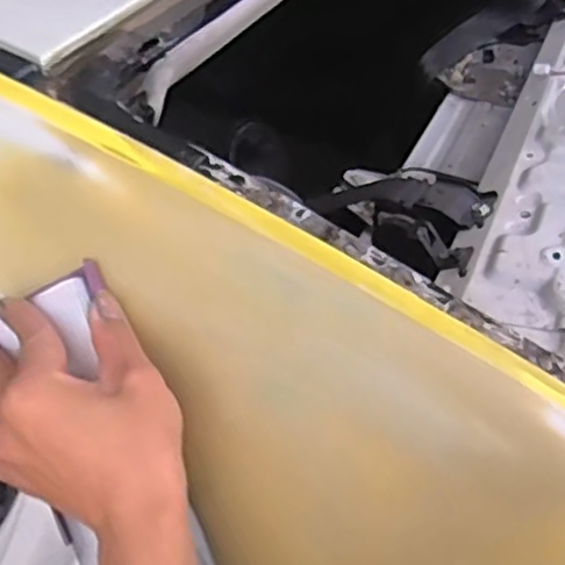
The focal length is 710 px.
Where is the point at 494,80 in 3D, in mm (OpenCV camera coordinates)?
(344, -326, 1126)

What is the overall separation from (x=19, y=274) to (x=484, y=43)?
0.901 meters

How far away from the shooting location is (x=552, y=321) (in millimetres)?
562

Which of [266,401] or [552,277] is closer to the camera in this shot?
[266,401]

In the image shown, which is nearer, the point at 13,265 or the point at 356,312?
the point at 356,312

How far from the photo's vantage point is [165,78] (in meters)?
0.507

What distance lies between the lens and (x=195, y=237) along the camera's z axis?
426mm

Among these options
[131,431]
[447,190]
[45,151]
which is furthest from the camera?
[447,190]

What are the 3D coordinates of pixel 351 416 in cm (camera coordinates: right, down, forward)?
(4.1, 7.9, 41.1)

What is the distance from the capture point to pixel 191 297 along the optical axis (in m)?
0.425

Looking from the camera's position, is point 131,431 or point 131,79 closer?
point 131,431

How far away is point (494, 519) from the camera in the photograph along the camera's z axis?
1.264 feet

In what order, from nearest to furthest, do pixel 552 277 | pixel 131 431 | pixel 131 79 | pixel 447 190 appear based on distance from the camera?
pixel 131 431 → pixel 131 79 → pixel 552 277 → pixel 447 190

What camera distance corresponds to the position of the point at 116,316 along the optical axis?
419mm

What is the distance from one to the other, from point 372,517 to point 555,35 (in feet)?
2.909

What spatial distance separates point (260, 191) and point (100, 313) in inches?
4.66

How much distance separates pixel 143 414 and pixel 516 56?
1.047 metres

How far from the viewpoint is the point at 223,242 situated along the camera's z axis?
42.1 cm

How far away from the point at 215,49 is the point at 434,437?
0.315 metres

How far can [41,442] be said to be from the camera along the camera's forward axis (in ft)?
1.181

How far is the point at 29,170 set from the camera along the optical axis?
0.450 metres

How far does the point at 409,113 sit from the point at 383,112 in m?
0.063

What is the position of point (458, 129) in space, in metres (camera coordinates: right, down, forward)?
(0.262, -0.225, 1.035)
